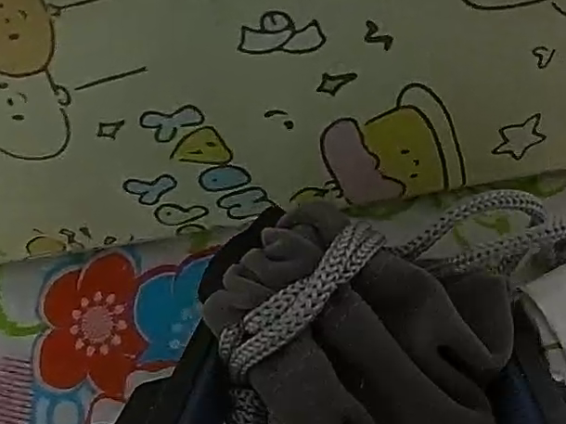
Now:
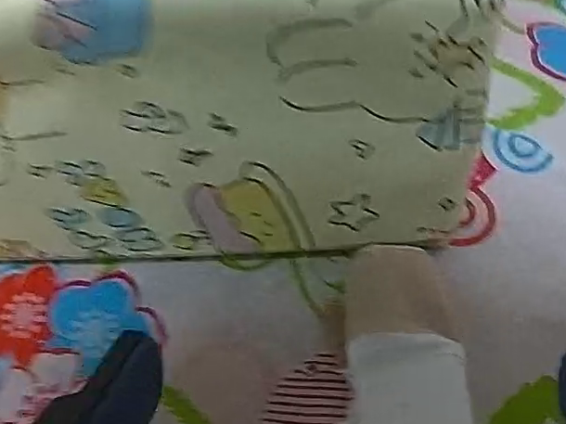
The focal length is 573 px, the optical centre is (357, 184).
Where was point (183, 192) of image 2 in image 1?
[313, 133]
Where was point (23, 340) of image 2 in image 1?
[102, 357]
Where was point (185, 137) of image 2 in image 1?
[324, 57]
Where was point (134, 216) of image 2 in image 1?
[241, 174]
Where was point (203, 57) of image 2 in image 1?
out of view
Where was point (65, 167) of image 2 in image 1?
[147, 119]
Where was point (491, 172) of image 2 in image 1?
out of view
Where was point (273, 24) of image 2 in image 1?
out of view
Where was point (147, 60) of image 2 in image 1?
out of view
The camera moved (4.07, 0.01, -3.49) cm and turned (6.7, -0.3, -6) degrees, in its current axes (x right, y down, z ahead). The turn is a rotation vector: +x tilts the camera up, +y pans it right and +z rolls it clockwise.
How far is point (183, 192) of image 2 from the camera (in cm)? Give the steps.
Match in image 1: (313, 133)
Lens distortion: too large to triangulate
Estimated depth ≈ 15.5 cm
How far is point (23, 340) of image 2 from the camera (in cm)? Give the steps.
Match in image 1: (102, 357)
Lens distortion: too large to triangulate
Estimated depth ≈ 15.6 cm
